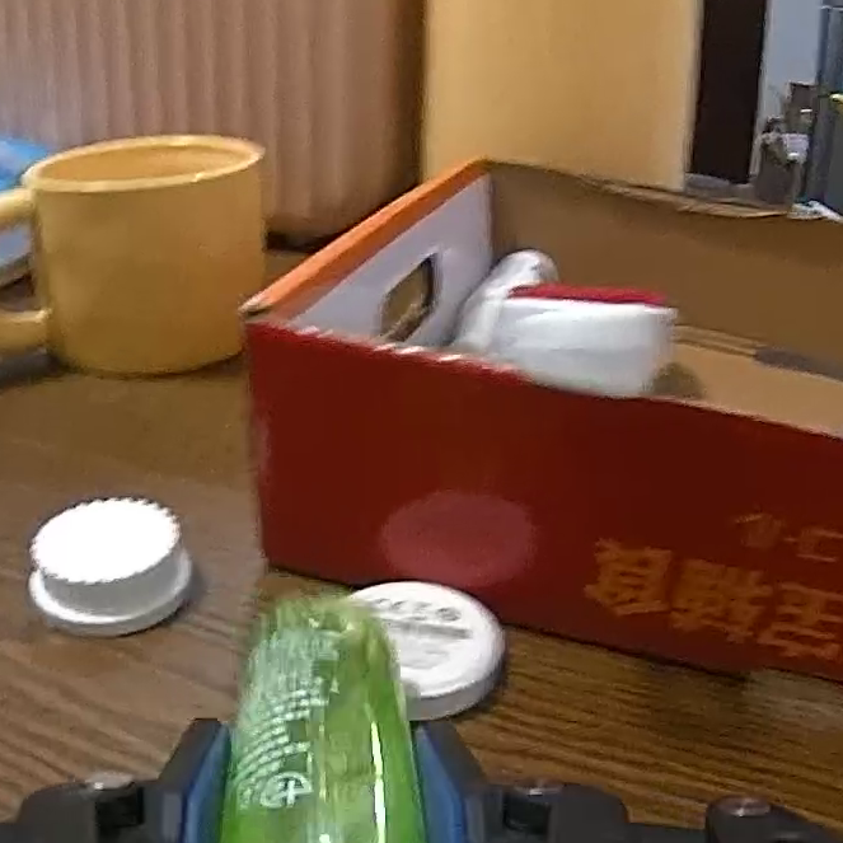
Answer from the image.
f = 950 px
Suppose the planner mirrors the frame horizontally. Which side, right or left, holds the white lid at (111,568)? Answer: Right.
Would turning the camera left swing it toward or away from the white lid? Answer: Toward.
